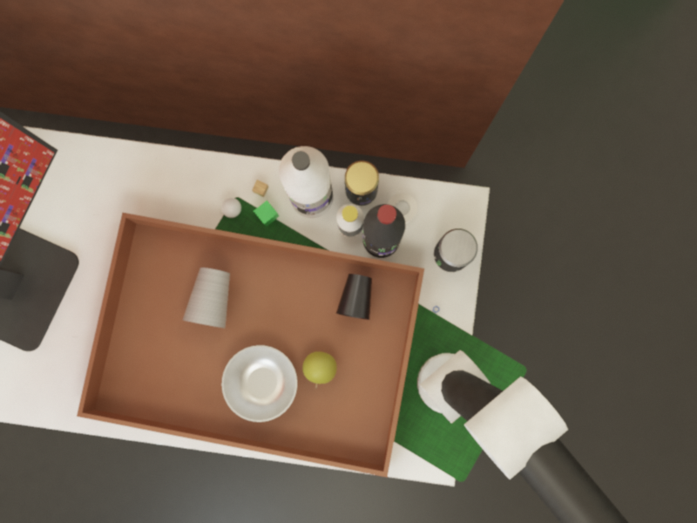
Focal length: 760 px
<question>Please report the distance between the lens and the ball seen at (231, 207). [meters] Just the number.</question>
<answer>1.51</answer>
<question>the camera and the spot at (501, 361) more than 2.3m apart? (yes/no)</question>
<answer>No.</answer>
<question>How far is the spot at (651, 493) from me, looking through this camera? [meters] Just the number.</question>
<answer>2.06</answer>
<question>Straight-line distance, the ball seen at (231, 207) to the bottle seen at (349, 220)? [meters] Just the number.</question>
<answer>0.26</answer>
<question>What's the distance from my viewpoint to the cup seen at (355, 297)? [meters] Just the number.</question>
<answer>1.46</answer>
